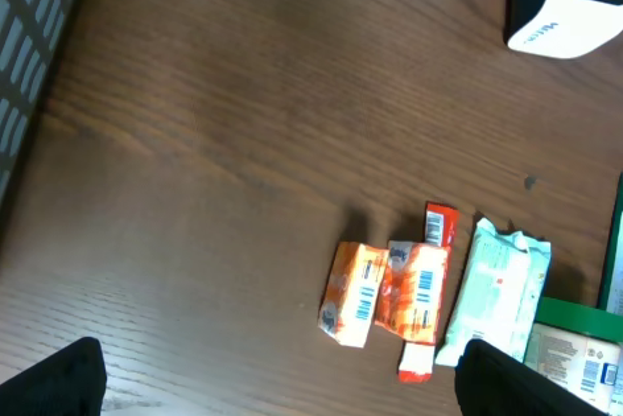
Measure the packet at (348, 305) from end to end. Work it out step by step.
Actual size ≈ 7.4 cm
Opposite edges: (338, 342), (365, 244)
Size in the image = √((365 - 338)² + (342 - 244)²) = 102 px
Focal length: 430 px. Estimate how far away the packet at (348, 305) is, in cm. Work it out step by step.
Distance from the camera = focal length × actual size / size in the image = 430 × 7.4 / 102 = 31.2 cm
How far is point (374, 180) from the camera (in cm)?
37.5
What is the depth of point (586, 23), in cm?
36.4
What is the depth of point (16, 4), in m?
0.199
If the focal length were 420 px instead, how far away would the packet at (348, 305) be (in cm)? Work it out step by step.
Distance from the camera = focal length × actual size / size in the image = 420 × 7.4 / 102 = 30.5 cm
